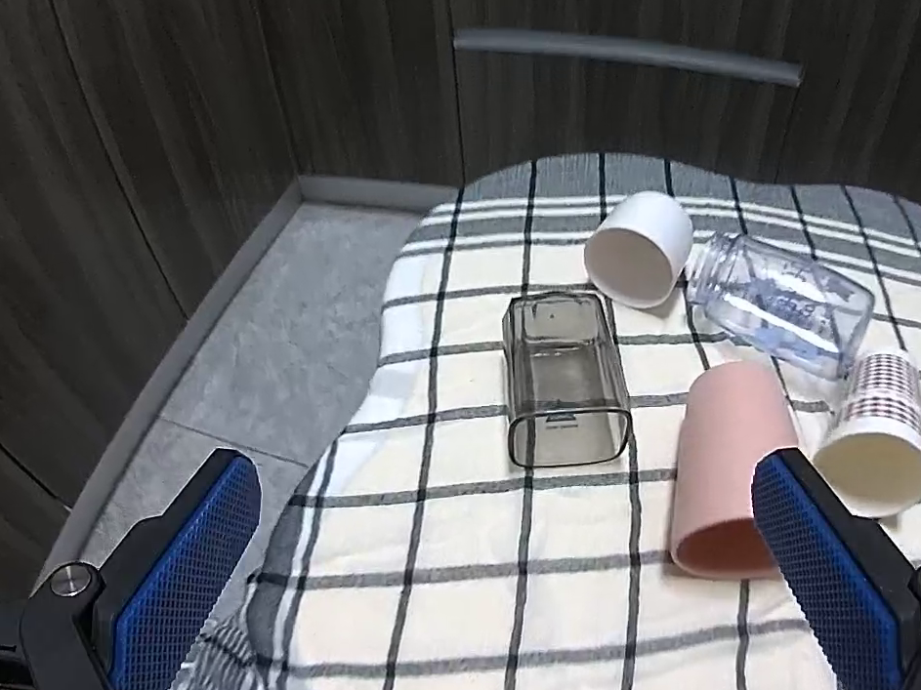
Is the smoky square cup at (563,384) farther from the camera than the pink cup at (729,476), or is it the other way around?
smoky square cup

Distance of the checked paper cup at (877,449) relative to the small table at (514,647)? Give it in cm. Digits only.
21.9

For my depth test, please say which of the checked paper cup at (877,449) and the white cup at (641,249) is the farther object.
white cup

Let me check the distance from the white cup at (641,249) to the pink cup at (729,476). Give it in cm. Digits only.
17.7

Before I do anything, I need to know how wide the white cup at (641,249) is. Give it in cm. Digits only.
6.5

